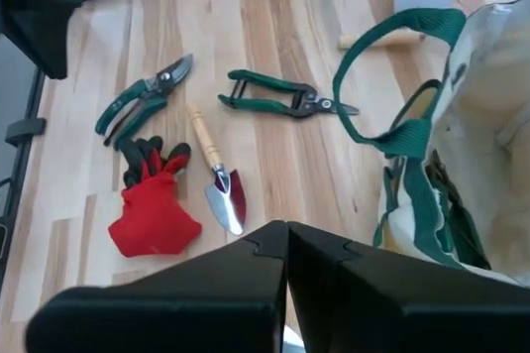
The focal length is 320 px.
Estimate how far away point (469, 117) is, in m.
0.326
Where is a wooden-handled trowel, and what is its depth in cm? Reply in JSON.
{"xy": [223, 192], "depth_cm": 35.9}
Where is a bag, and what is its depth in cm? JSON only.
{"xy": [477, 143], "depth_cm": 32.5}
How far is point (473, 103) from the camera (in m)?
0.312
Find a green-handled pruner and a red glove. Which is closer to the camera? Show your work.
Green-handled pruner: at (309, 104), depth ≈ 38.1 cm
Red glove: at (155, 229), depth ≈ 31.4 cm
Compare the depths: 31.4 < 38.1
Closer: red glove
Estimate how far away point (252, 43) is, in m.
0.445
